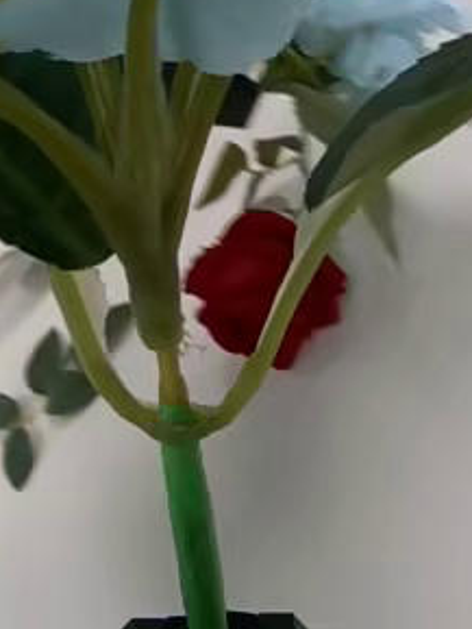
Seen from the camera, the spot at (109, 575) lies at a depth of 531 millimetres.
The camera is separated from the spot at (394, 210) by 525 millimetres.
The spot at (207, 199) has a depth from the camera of 631 millimetres.
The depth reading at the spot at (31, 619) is 552 millimetres.
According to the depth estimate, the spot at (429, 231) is 502 millimetres from the camera.
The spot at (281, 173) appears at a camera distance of 602 millimetres.
